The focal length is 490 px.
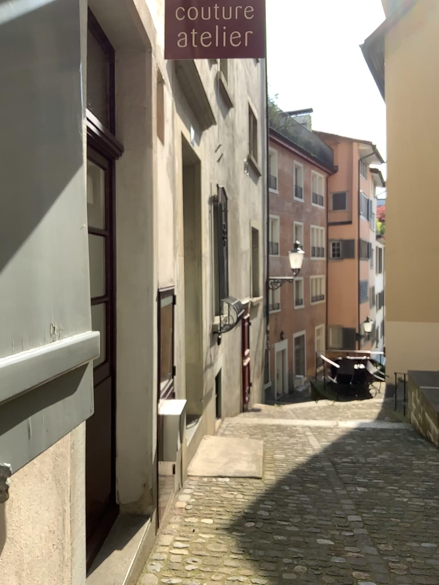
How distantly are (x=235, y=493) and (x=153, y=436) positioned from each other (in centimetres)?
116

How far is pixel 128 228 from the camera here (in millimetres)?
2822

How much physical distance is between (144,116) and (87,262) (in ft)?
5.81

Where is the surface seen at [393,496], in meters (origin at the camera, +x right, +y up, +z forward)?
(1.35, -1.60, 3.82)

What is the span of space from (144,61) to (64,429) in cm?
232

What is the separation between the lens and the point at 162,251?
3.13m

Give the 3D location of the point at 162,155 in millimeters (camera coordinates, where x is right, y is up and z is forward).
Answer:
(-377, 880, 3182)

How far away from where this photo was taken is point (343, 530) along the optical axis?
319 centimetres

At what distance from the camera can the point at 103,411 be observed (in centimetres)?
281

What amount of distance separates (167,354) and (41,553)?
229 cm

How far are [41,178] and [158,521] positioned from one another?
2.60m

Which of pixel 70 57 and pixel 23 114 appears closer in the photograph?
pixel 23 114

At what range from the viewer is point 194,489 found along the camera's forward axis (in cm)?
386

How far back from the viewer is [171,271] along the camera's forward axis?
331 cm

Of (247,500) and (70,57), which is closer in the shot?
(70,57)

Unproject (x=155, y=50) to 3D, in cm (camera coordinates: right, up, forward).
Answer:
(-38, 139, 283)

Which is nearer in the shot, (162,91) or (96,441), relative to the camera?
(96,441)

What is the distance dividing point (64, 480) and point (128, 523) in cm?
150

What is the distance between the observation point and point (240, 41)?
219 centimetres

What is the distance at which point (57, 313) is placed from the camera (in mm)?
1164

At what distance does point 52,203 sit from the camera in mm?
1153

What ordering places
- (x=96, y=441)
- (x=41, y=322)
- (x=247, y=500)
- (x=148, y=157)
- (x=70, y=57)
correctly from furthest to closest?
(x=247, y=500) > (x=148, y=157) > (x=96, y=441) > (x=70, y=57) > (x=41, y=322)

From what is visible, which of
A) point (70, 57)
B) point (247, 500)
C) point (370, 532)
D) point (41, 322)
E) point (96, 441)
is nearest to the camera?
point (41, 322)
